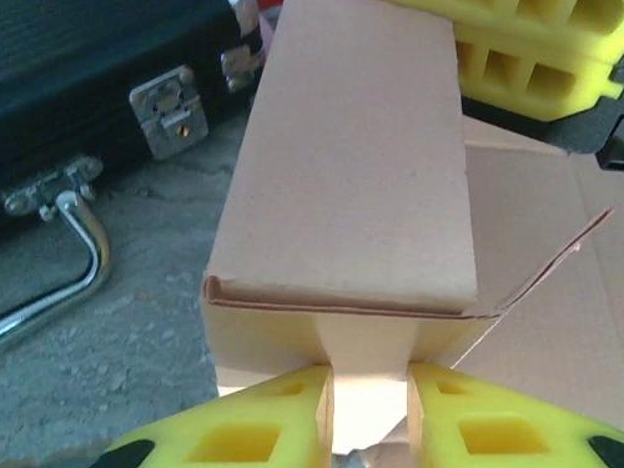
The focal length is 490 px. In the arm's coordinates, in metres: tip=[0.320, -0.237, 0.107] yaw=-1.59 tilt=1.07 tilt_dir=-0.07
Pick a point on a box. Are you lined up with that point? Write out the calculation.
Box: at (381, 243)
Spot straight below the gripper: (367, 390)
Gap right in the image ≈ 0.000 m
Gap up in the image ≈ 0.013 m
Image right, in the arm's axes = (cos(yaw), sin(yaw)) = (cos(-1.59), sin(-1.59)) = (-0.019, -1.000)
Image up, in the arm's axes = (-sin(yaw), cos(yaw)) = (1.000, -0.019)
Move = gap right × image right + gap up × image up = 0.000 × (-0.019, -1.000) + 0.013 × (1.000, -0.019) = (0.013, 0.000) m
Target = tip + move = (0.320, -0.237) + (0.013, 0.000) = (0.333, -0.237) m
Distance to move = √(0.013² + 0.000²) = 0.013 m
Lined up (within 0.02 m)? 0.013 < 0.02, so yes
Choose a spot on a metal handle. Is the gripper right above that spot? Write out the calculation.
Metal handle: at (34, 312)
Spot straight below the gripper: (367, 390)
Gap right in the image ≈ -0.114 m
Gap up in the image ≈ 0.045 m
Image right, in the arm's axes = (cos(yaw), sin(yaw)) = (cos(-1.59), sin(-1.59)) = (-0.019, -1.000)
Image up, in the arm's axes = (-sin(yaw), cos(yaw)) = (1.000, -0.019)
Move = gap right × image right + gap up × image up = -0.114 × (-0.019, -1.000) + 0.045 × (1.000, -0.019) = (0.047, 0.113) m
Target = tip + move = (0.320, -0.237) + (0.047, 0.113) = (0.367, -0.124) m
Distance to move = √(0.047² + 0.113²) = 0.122 m
Lined up (within 0.02 m)? 0.122 ≥ 0.02, so no
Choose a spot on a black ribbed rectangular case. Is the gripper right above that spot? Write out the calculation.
Black ribbed rectangular case: at (97, 28)
Spot straight below the gripper: (367, 390)
Gap right in the image ≈ -0.098 m
Gap up in the image ≈ 0.131 m
Image right, in the arm's axes = (cos(yaw), sin(yaw)) = (cos(-1.59), sin(-1.59)) = (-0.019, -1.000)
Image up, in the arm's axes = (-sin(yaw), cos(yaw)) = (1.000, -0.019)
Move = gap right × image right + gap up × image up = -0.098 × (-0.019, -1.000) + 0.131 × (1.000, -0.019) = (0.133, 0.096) m
Target = tip + move = (0.320, -0.237) + (0.133, 0.096) = (0.453, -0.141) m
Distance to move = √(0.133² + 0.096²) = 0.164 m
Lined up (within 0.02 m)? 0.164 ≥ 0.02, so no
